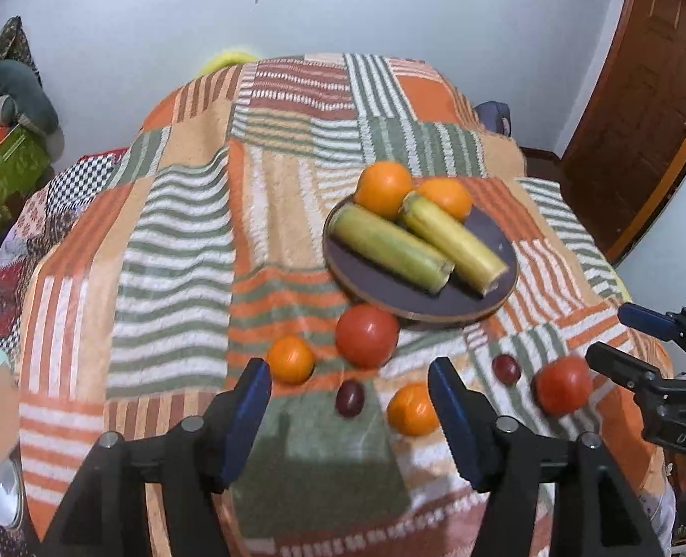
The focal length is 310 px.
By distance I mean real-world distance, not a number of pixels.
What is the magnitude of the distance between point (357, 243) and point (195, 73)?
3.961 ft

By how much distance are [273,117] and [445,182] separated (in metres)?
0.267

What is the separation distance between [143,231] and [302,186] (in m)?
0.190

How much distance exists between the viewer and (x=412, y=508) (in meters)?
0.149

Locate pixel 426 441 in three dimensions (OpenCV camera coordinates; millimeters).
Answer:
(56, 109, 180)

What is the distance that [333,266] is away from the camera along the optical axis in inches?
10.02

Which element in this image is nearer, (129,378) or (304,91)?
(129,378)

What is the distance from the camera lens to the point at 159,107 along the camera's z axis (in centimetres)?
41.5

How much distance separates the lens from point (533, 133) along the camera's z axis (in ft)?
5.192

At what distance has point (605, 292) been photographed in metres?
0.283

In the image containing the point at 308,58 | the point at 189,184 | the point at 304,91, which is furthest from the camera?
the point at 308,58

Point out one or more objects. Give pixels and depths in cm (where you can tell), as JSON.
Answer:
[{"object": "wooden door", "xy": [650, 112]}, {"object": "patchwork cloth", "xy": [175, 242], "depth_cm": 28.5}, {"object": "dark round plate", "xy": [494, 235], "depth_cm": 30.1}]

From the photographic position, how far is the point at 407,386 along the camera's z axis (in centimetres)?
18.7

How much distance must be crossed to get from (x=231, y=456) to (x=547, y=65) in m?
2.067

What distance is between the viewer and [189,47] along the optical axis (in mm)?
830

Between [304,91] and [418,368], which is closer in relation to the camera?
[418,368]

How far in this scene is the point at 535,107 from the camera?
1410mm

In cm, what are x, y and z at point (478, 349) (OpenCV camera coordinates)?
(11.0, 5.7, 22.9)
